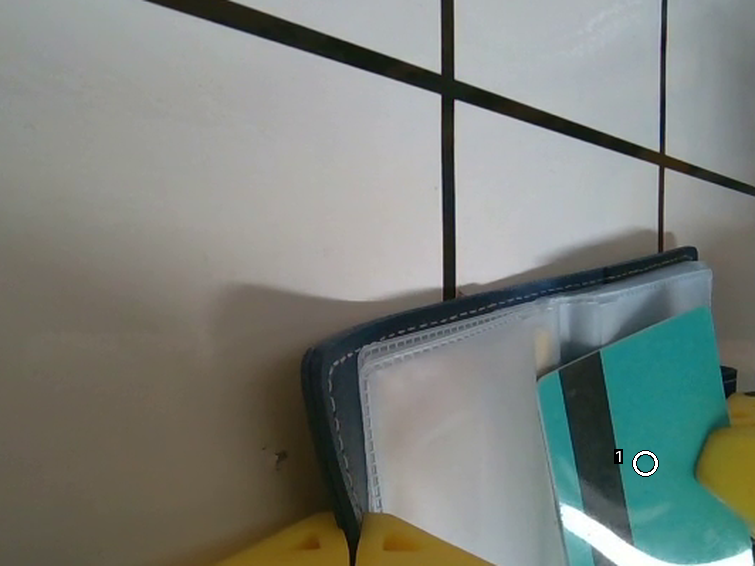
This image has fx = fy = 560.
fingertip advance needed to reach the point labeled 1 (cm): 4.2
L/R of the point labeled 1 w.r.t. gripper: right
